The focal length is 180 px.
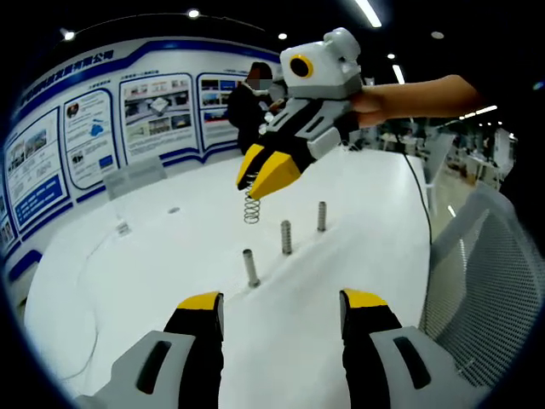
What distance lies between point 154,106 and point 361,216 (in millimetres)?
2255

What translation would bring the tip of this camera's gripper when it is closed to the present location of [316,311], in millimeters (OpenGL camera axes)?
(42, -63, -71)

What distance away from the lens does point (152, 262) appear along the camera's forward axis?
269mm

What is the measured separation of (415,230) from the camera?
11.88 inches

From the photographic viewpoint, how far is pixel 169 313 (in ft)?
0.587

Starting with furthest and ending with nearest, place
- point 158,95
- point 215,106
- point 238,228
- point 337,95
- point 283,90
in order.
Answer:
1. point 283,90
2. point 215,106
3. point 158,95
4. point 238,228
5. point 337,95

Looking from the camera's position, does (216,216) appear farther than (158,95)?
No

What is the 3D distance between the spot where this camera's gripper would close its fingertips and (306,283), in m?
0.127

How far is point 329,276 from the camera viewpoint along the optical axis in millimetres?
235

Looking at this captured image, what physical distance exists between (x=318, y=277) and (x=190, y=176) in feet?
2.782

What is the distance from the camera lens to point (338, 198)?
18.84 inches

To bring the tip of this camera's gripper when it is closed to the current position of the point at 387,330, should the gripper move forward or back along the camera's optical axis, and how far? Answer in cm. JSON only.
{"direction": "back", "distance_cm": 6.1}

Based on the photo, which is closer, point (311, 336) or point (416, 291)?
point (311, 336)

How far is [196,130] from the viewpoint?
6.459ft

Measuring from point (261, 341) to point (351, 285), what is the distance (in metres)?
0.136

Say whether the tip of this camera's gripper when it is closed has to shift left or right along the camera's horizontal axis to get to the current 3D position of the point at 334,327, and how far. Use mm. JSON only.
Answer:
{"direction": "right", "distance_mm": 59}

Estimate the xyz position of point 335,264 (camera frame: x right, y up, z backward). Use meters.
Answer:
(0.088, -0.085, -0.256)

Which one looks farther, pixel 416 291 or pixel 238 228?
pixel 238 228

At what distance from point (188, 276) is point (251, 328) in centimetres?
13.7

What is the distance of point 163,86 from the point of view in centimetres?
143.1

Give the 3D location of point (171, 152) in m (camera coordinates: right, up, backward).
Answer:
(-1.275, 0.669, -1.827)

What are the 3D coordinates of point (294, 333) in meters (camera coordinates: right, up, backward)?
(0.018, -0.136, -0.162)

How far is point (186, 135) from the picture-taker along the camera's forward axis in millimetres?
1891

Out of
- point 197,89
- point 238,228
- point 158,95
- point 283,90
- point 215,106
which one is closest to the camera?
point 238,228

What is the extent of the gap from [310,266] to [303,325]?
0.100 meters

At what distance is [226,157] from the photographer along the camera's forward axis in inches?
95.30

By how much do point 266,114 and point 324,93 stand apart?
56.18 inches
